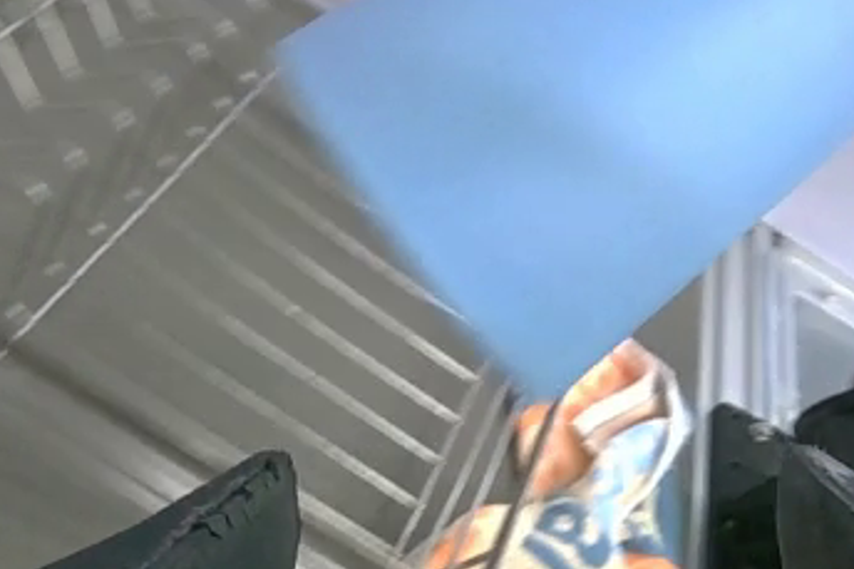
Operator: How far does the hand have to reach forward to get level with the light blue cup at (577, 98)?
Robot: roughly 4.6 cm
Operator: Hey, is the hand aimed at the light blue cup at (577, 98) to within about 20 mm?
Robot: no
